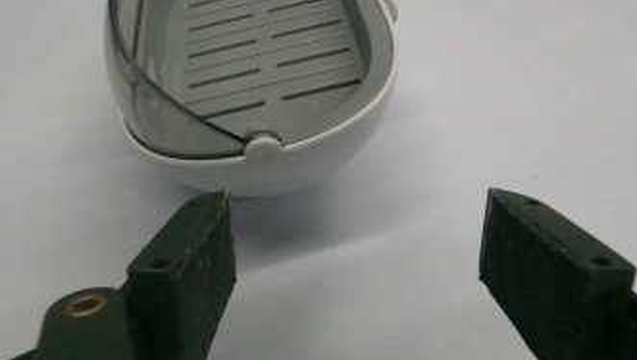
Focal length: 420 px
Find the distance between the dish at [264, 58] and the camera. Roughly 14.8 centimetres.
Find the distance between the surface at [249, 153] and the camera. Roughly 10.3 centimetres.
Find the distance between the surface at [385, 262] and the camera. Roughly 14.1 centimetres.
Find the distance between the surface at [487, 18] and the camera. Roughly 24.0 centimetres.
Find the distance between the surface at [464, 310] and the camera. Roughly 13.4 centimetres.
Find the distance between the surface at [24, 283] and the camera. Roughly 12.3 centimetres.
